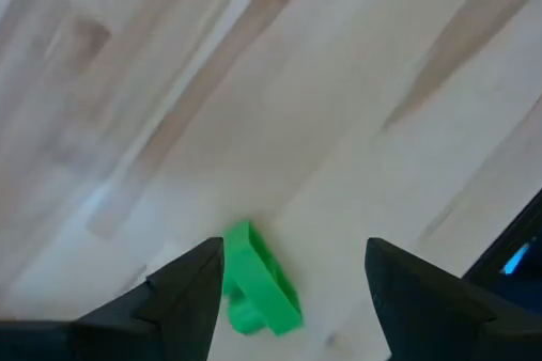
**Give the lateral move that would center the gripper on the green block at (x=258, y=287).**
For the green block at (x=258, y=287): 16 millimetres left.

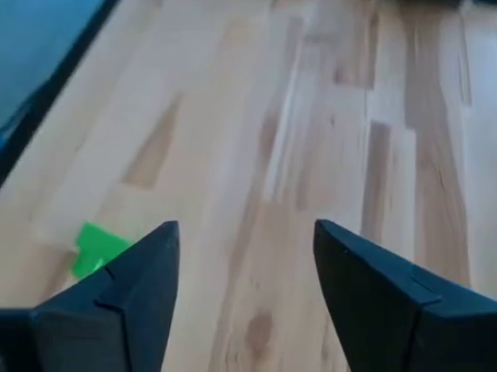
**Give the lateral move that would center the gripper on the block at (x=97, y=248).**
For the block at (x=97, y=248): 99 millimetres left.

